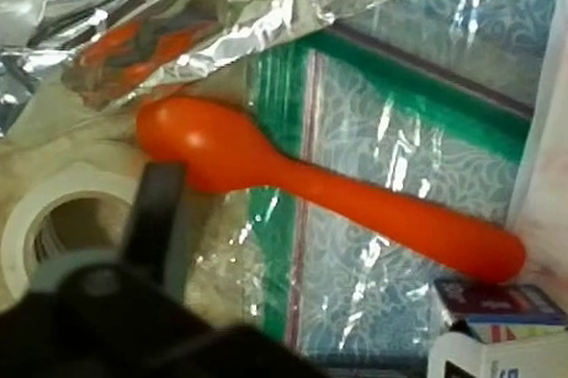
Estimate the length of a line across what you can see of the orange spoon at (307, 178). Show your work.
Physical size ≈ 15.7 cm
Endpoints: (137, 122), (525, 251)
Apparent size = √((525 − 137)² + (251 − 122)²) = 409 px
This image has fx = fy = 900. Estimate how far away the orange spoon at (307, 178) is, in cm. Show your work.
Depth = focal length × physical size / apparent size = 900 × 15.7 / 409 = 34.5 cm
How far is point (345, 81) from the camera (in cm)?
34.6
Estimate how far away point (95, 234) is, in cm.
35.2
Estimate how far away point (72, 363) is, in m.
0.111
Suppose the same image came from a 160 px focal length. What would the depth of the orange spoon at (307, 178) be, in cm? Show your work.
Depth = focal length × physical size / apparent size = 160 × 15.7 / 409 = 6.1 cm
